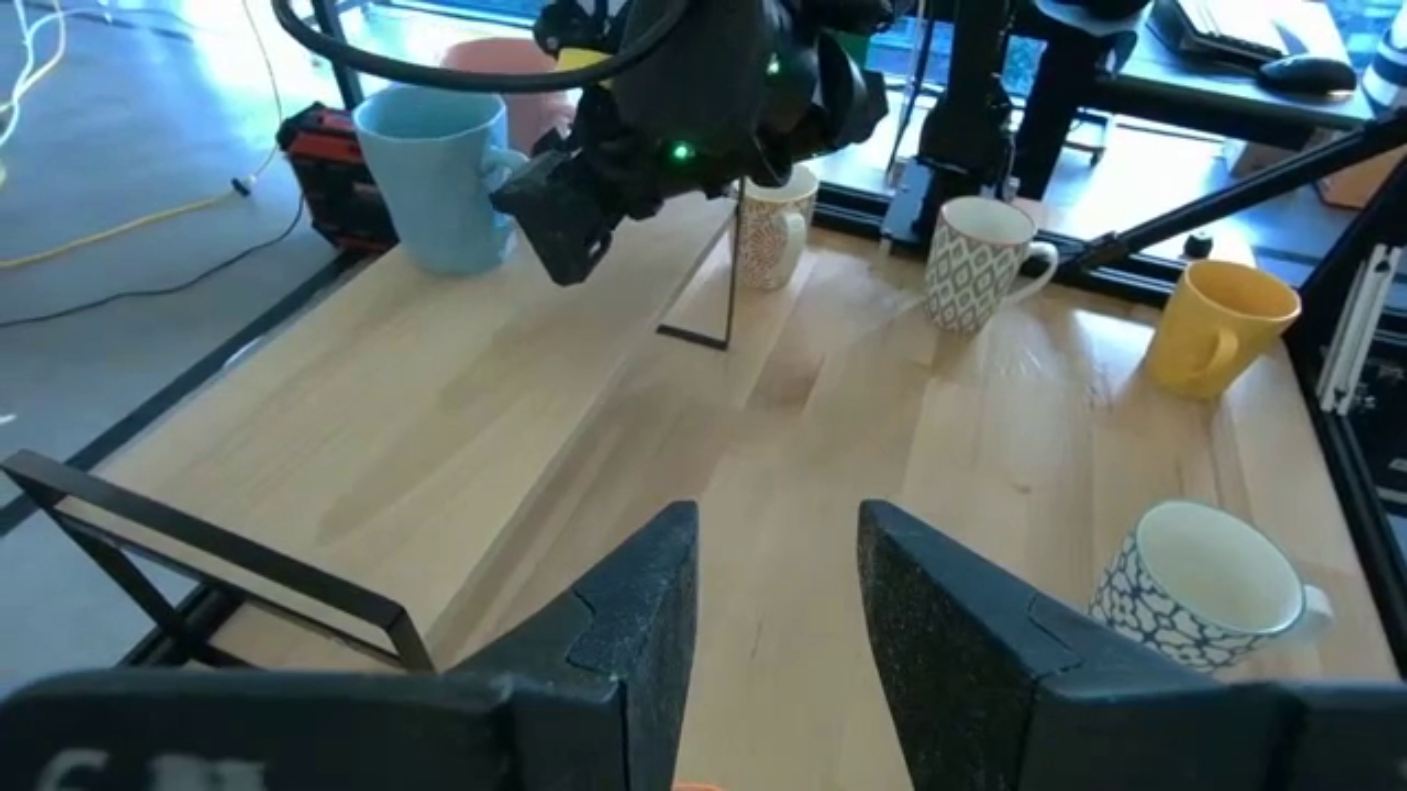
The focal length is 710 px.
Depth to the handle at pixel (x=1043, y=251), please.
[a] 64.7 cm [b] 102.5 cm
[a] 64.7 cm
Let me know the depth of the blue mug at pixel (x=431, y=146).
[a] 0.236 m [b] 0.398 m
[b] 0.398 m
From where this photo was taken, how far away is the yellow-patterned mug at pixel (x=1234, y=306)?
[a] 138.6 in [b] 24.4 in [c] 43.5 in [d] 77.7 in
[b] 24.4 in
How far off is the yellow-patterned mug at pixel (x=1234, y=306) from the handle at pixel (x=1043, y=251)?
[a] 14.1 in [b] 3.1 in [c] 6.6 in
[c] 6.6 in
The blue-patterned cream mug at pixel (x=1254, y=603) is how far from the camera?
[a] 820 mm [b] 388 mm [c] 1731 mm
[b] 388 mm
